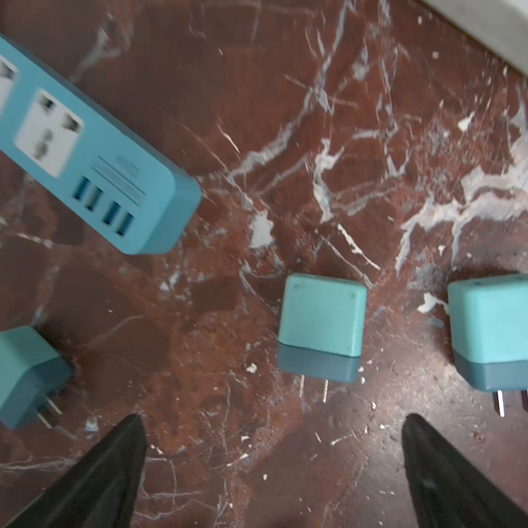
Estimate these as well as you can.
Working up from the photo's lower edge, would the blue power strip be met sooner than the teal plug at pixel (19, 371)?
No
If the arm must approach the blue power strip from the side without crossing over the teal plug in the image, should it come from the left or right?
Right
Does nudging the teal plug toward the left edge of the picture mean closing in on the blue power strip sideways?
No
